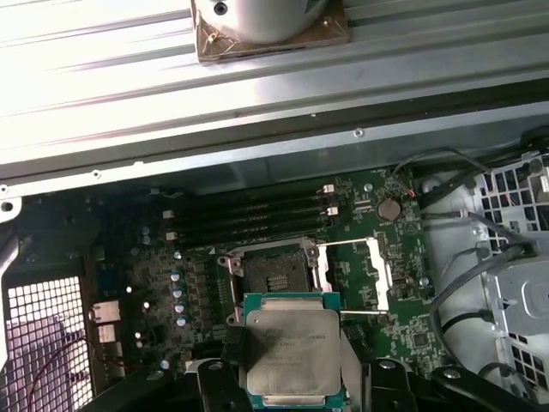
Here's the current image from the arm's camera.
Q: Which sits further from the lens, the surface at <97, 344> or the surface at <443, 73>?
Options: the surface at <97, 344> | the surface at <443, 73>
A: the surface at <443, 73>
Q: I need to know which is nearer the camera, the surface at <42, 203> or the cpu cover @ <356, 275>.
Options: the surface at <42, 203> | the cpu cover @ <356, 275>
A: the surface at <42, 203>
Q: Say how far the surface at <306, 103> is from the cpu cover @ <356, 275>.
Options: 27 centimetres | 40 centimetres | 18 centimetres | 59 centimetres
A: 18 centimetres
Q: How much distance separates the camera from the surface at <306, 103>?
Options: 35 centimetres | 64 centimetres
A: 35 centimetres
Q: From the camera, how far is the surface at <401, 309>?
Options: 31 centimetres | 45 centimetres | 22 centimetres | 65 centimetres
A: 31 centimetres
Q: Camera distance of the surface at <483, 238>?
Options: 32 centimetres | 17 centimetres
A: 32 centimetres
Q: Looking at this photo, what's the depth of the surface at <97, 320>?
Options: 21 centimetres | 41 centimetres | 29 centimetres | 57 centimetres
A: 29 centimetres
